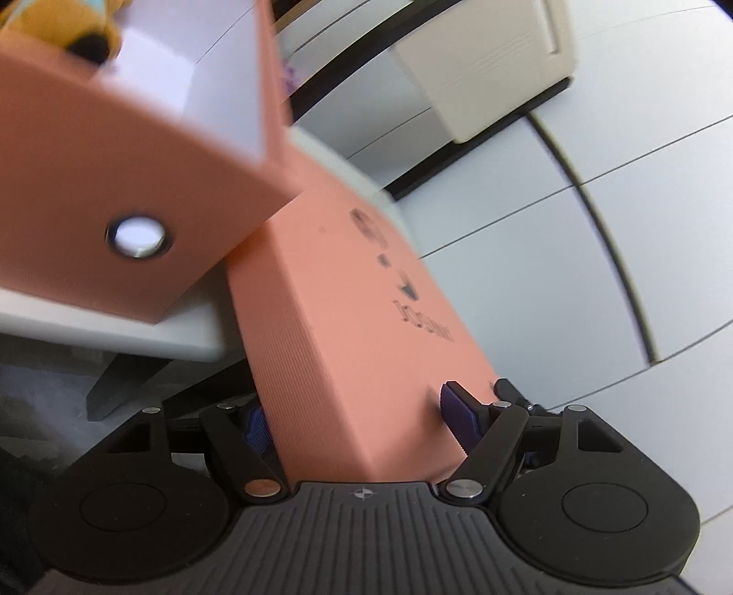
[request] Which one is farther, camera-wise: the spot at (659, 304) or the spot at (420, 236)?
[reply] The spot at (420, 236).
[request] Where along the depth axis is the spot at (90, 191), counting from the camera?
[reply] About 7.5 cm.
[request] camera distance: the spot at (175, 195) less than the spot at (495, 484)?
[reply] No.
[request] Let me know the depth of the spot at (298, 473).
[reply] About 10.8 cm.
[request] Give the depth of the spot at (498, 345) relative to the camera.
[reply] About 56.8 cm.
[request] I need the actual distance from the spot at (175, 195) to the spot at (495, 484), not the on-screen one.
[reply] About 11.7 cm.
